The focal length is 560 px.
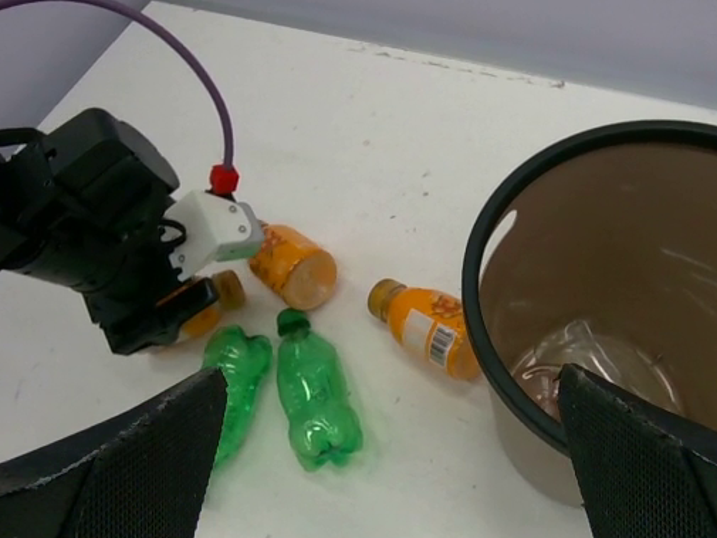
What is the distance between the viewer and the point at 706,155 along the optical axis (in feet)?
0.967

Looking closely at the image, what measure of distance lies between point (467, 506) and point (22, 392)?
469mm

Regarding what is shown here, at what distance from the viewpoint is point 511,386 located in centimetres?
24.5

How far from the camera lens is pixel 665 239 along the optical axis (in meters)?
0.351

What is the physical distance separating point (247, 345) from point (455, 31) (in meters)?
0.483

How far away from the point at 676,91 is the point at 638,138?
0.398 meters

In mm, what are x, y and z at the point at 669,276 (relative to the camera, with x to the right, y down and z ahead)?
(215, 5, 371)

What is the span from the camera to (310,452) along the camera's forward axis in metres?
0.447

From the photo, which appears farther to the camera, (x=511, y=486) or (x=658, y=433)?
(x=511, y=486)

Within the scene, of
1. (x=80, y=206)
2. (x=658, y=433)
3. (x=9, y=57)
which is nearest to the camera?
(x=658, y=433)

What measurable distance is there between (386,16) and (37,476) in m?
0.775

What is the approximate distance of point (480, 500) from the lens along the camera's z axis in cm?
44.8

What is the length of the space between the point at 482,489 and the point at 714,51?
517mm

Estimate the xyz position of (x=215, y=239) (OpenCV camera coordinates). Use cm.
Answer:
(-10.6, -2.2, 42.6)

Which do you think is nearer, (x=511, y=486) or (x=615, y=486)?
(x=615, y=486)

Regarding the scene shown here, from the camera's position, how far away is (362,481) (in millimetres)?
477

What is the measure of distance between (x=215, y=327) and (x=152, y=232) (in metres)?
0.196

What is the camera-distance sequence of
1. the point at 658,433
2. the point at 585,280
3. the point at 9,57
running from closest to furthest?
1. the point at 658,433
2. the point at 585,280
3. the point at 9,57

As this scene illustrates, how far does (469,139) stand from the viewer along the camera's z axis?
0.642 meters

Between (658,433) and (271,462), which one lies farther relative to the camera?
(271,462)

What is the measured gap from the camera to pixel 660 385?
440mm

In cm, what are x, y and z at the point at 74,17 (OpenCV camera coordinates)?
(-41.8, -37.1, 86.6)

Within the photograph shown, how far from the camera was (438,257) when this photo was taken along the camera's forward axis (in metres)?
0.573
